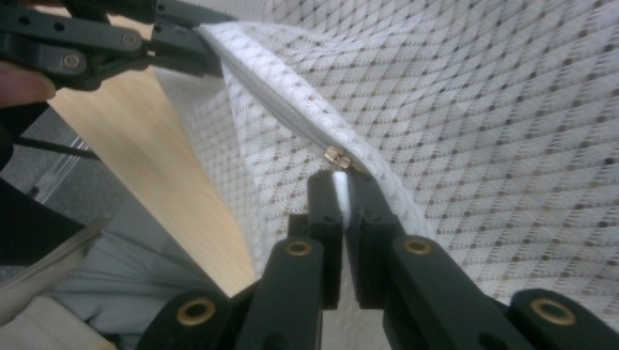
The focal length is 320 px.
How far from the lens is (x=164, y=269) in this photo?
10.85 inches

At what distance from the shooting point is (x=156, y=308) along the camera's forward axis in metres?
0.250

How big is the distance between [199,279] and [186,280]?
1.2cm

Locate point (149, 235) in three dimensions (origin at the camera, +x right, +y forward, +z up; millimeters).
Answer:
(-143, 284, -55)

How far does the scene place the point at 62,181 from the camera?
1.171 meters

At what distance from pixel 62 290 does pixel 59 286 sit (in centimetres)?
1.1

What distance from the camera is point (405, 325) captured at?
2.54 inches

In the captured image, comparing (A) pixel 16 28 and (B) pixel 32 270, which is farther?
(B) pixel 32 270

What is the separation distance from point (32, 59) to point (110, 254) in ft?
0.716

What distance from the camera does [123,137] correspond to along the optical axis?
0.260 meters

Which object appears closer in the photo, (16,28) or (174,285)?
(16,28)

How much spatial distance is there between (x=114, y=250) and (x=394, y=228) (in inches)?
11.54

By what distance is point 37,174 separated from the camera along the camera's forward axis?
48.05 inches

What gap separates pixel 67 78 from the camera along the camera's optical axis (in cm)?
12.4

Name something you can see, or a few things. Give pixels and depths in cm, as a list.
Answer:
- brass zipper slider (336,158): 10.9 cm

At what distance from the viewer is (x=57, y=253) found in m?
0.344

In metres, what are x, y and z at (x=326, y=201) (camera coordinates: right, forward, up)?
(0.005, 0.086, -0.007)

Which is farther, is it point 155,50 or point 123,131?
point 123,131
